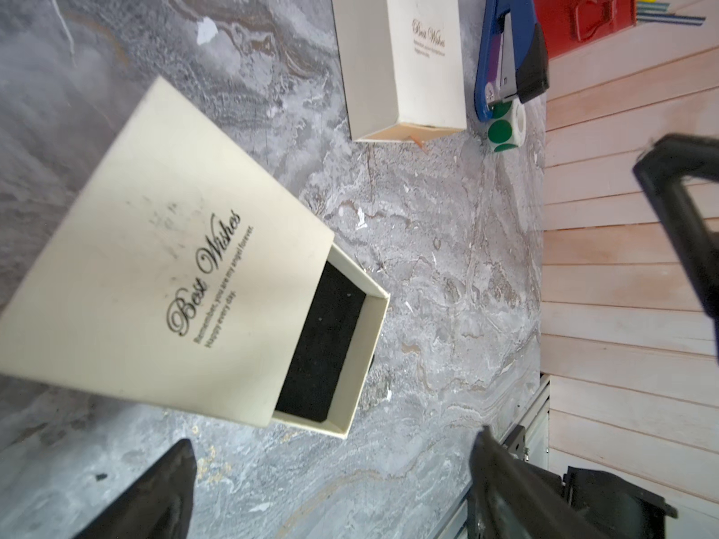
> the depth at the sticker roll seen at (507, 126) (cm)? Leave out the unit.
33
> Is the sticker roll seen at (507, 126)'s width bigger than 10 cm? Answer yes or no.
no
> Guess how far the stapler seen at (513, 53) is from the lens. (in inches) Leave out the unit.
12
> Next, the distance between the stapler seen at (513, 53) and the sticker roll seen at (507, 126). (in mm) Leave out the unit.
63
